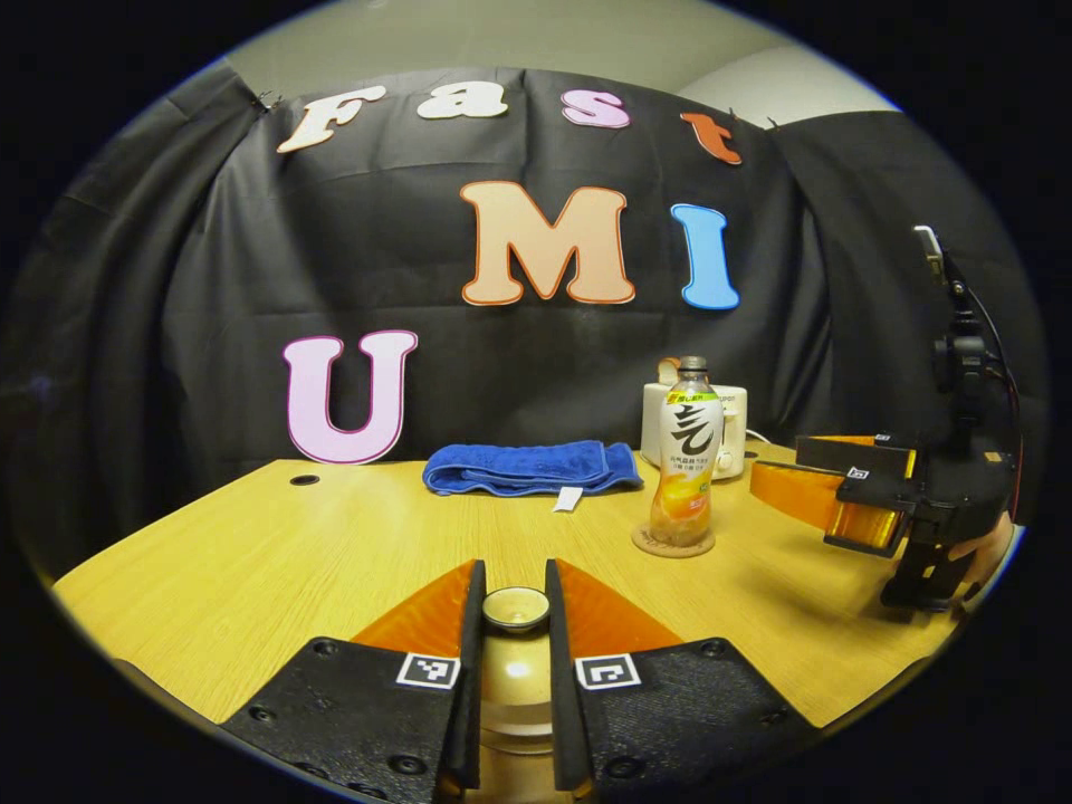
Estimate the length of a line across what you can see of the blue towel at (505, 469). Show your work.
Real span: about 32.3 cm
Edges: (423, 472), (635, 465)
Span in pixels = sqrt((635 - 423)^2 + (472 - 465)^2) = 212 px
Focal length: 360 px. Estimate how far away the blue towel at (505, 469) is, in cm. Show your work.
Depth = focal length * real span / span in pixels = 360 * 32.3 / 212 = 54.8 cm
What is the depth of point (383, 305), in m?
0.629
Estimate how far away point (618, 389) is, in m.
0.676
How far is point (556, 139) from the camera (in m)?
0.596
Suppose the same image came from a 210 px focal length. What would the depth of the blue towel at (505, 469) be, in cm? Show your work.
Depth = focal length * real span / span in pixels = 210 * 32.3 / 212 = 32.0 cm
